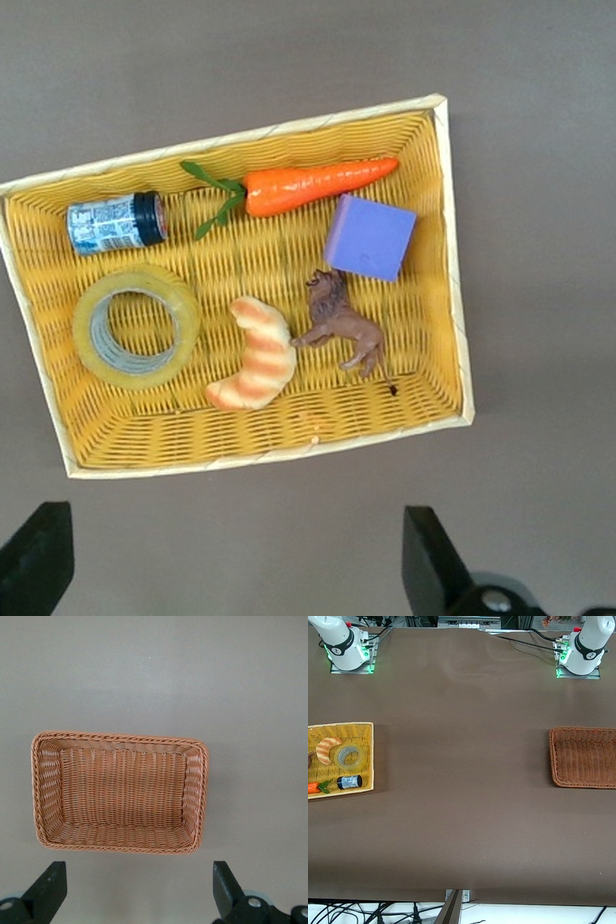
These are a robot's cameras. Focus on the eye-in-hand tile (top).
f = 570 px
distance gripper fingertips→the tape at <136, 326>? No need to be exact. 41 cm
